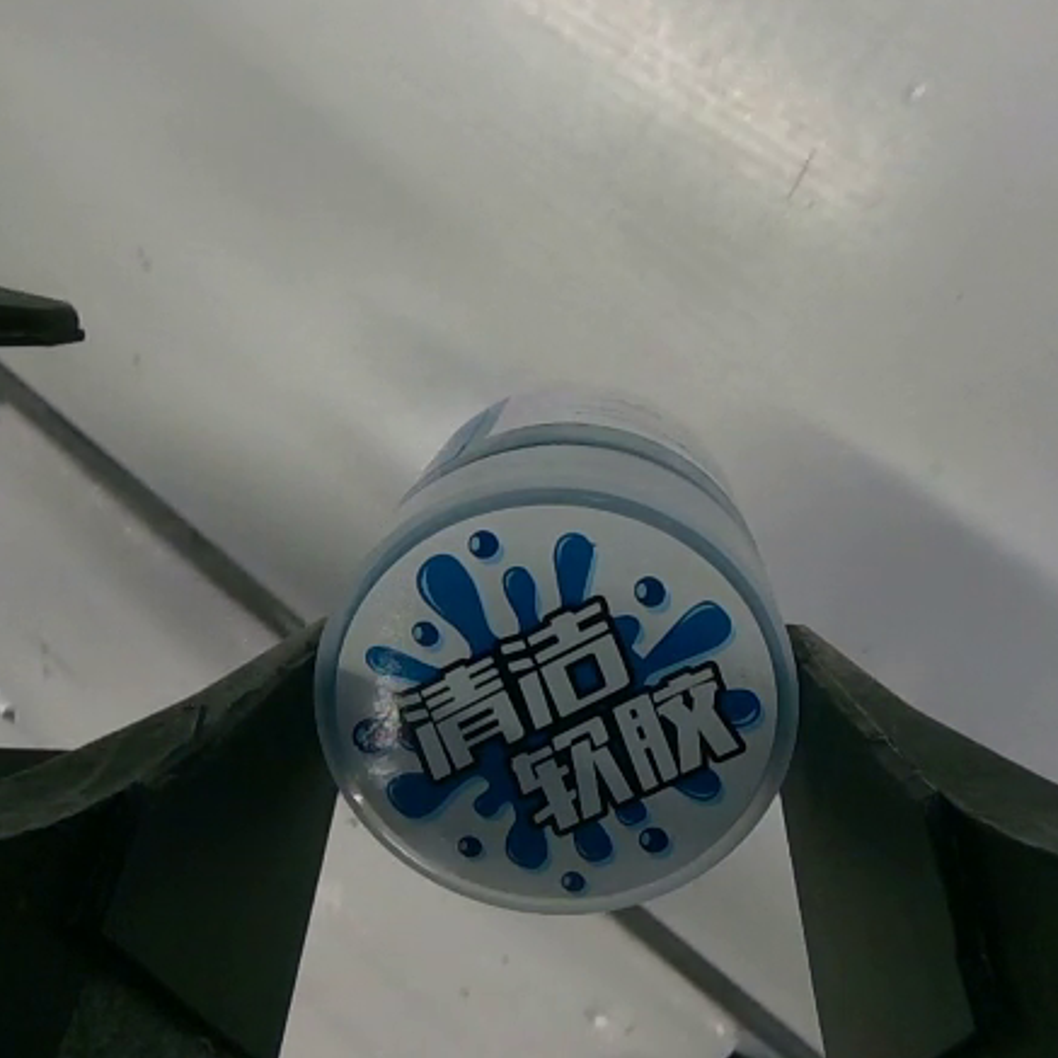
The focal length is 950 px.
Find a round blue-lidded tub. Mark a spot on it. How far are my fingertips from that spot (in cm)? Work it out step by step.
Where the fingertips would meet: pixel (559, 643), depth ≈ 14.9 cm
Round blue-lidded tub: pixel (558, 679), depth ≈ 12.5 cm
Forward = object depth - fingertip depth = 12.5 - 14.9 = -2.4 cm
Right of the fingertips ≈ 0.1 cm
Down from the fingertips ≈ 0.2 cm
Total distance = √(forward² + right² + down²) = √((-2.4)² + 0.1² + 0.2²) = 2.4 cm
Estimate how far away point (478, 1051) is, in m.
0.403
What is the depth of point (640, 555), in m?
0.121
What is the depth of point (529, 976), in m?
0.383
